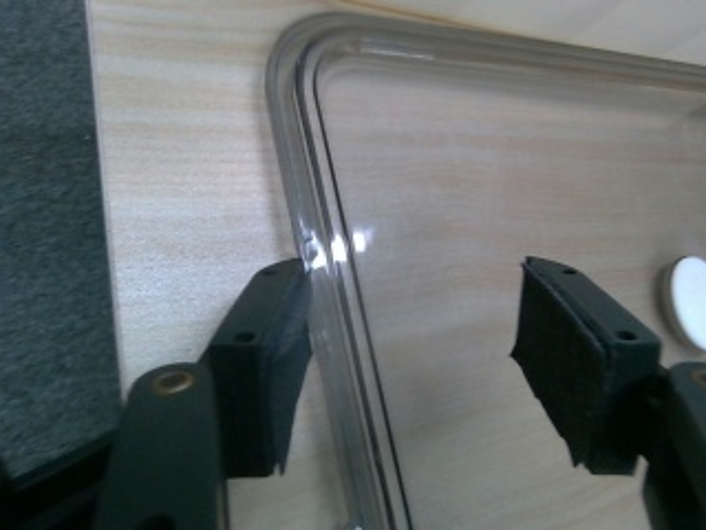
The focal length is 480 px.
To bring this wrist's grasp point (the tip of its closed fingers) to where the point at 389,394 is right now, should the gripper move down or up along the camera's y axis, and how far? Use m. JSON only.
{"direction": "down", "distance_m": 0.023}

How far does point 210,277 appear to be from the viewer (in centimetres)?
10.5

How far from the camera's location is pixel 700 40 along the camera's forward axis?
0.20 metres

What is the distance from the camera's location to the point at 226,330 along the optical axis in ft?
0.23

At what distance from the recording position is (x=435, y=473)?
0.11 meters

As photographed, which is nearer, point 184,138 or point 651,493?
point 651,493

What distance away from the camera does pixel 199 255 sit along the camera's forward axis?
0.345 feet

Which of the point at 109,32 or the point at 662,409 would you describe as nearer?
the point at 662,409

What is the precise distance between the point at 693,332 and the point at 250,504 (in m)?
0.16

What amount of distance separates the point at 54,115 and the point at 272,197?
761 mm

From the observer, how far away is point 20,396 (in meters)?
0.62

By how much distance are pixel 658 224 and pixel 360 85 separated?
13.3 centimetres

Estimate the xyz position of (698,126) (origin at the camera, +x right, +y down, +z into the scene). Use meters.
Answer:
(0.165, -0.066, 0.221)

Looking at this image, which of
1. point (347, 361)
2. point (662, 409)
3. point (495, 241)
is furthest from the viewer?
point (495, 241)

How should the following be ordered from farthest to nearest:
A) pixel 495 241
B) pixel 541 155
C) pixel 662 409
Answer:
pixel 541 155, pixel 495 241, pixel 662 409

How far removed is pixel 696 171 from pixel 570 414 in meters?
0.19

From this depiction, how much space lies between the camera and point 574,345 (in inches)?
2.87

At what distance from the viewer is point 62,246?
0.68 metres

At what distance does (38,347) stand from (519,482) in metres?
0.69

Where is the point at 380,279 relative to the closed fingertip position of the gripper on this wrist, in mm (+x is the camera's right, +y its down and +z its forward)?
(-6, -4, 9)

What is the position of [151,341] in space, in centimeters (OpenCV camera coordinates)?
(-4.0, 1.5, 9.7)

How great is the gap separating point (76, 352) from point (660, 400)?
0.73 m

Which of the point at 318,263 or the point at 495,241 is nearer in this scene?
the point at 318,263

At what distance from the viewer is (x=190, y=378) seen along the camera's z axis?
67mm

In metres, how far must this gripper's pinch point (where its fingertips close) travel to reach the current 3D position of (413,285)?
0.01

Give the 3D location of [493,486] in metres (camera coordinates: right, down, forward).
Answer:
(0.036, 0.056, 0.120)

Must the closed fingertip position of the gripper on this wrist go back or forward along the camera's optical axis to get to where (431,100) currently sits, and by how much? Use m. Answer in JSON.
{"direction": "forward", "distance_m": 0.033}
